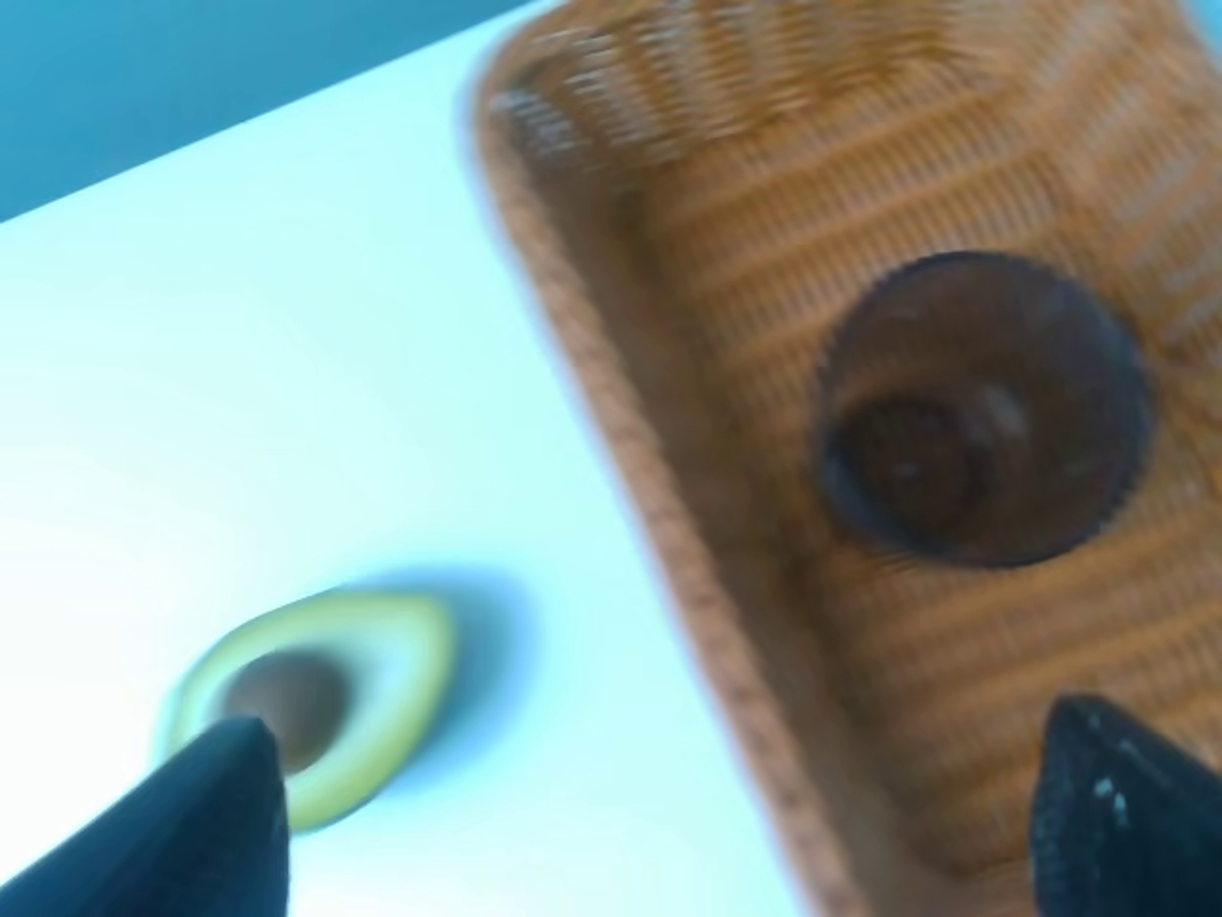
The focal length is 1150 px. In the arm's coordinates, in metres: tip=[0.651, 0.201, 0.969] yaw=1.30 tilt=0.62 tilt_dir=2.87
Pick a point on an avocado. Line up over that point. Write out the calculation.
Avocado: at (316, 698)
Spot straight below the gripper: (630, 729)
Gap right in the picture ≈ -0.088 m
Gap up in the picture ≈ 0.010 m
Picture right, in the arm's axes = (cos(yaw), sin(yaw)) = (cos(1.30), sin(1.30)) = (0.267, 0.964)
Picture up, in the arm's axes = (-sin(yaw), cos(yaw)) = (-0.964, 0.267)
Move = gap right · picture right + gap up · picture up = -0.088 · (0.267, 0.964) + 0.010 · (-0.964, 0.267) = (-0.033, -0.082) m
New position = tip + move = (0.651, 0.201) + (-0.033, -0.082) = (0.618, 0.119) m
Distance to move = √((-0.033)² + (-0.082)²) = 0.088 m
Lined up already (within 0.02 m)? 0.088 ≥ 0.02, so no
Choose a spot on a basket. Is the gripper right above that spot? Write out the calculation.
Basket: at (631, 480)
Spot straight below the gripper: (630, 729)
Gap right in the picture ≈ 0.000 m
Gap up in the picture ≈ 0.064 m
Picture right, in the arm's axes = (cos(yaw), sin(yaw)) = (cos(1.30), sin(1.30)) = (0.267, 0.964)
Picture up, in the arm's axes = (-sin(yaw), cos(yaw)) = (-0.964, 0.267)
Move = gap right · picture right + gap up · picture up = 0.000 · (0.267, 0.964) + 0.064 · (-0.964, 0.267) = (-0.062, 0.017) m
New position = tip + move = (0.651, 0.201) + (-0.062, 0.017) = (0.589, 0.218) m
Distance to move = √((-0.062)² + 0.017²) = 0.064 m
Lined up (within 0.02 m)? 0.064 ≥ 0.02, so no
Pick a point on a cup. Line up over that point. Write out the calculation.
Cup: at (984, 405)
Spot straight below the gripper: (630, 729)
Gap right in the picture ≈ 0.105 m
Gap up in the picture ≈ 0.092 m
Picture right, in the arm's axes = (cos(yaw), sin(yaw)) = (cos(1.30), sin(1.30)) = (0.267, 0.964)
Picture up, in the arm's axes = (-sin(yaw), cos(yaw)) = (-0.964, 0.267)
Move = gap right · picture right + gap up · picture up = 0.105 · (0.267, 0.964) + 0.092 · (-0.964, 0.267) = (-0.061, 0.126) m
New position = tip + move = (0.651, 0.201) + (-0.061, 0.126) = (0.590, 0.327) m
Distance to move = √((-0.061)² + 0.126²) = 0.140 m
Lined up already (within 0.02 m)? 0.140 ≥ 0.02, so no
